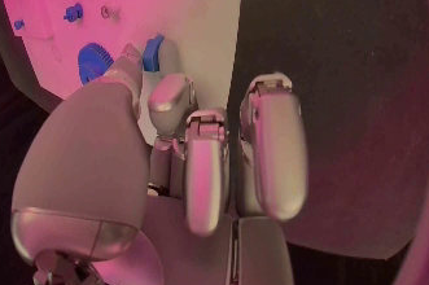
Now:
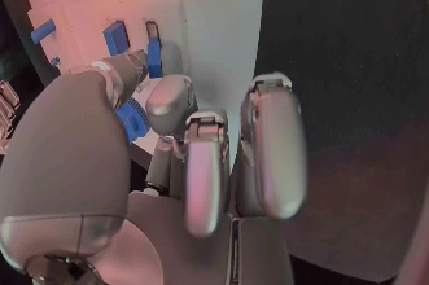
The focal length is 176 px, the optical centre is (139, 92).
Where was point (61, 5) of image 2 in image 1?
out of view
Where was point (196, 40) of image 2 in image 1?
out of view
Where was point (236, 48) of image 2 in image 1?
out of view
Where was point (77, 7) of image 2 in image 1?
out of view
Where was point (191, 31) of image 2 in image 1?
out of view
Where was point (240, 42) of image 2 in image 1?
out of view
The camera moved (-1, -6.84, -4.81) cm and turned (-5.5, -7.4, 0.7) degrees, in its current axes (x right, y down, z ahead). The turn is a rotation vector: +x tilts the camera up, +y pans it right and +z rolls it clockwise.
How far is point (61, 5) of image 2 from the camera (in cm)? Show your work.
Match in image 1: out of view, so can't triangulate
Depth by eye ≈ 22.8 cm
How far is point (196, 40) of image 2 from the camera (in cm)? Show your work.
Match in image 1: out of view, so can't triangulate
Depth by eye ≈ 13.5 cm
